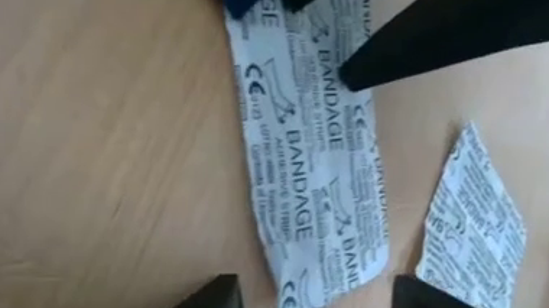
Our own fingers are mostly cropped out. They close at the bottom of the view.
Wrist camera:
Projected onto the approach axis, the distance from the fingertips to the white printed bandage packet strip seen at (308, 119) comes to 0.023 m.
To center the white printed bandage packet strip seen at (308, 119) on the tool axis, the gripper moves 0.002 m to the left and 0.037 m up.
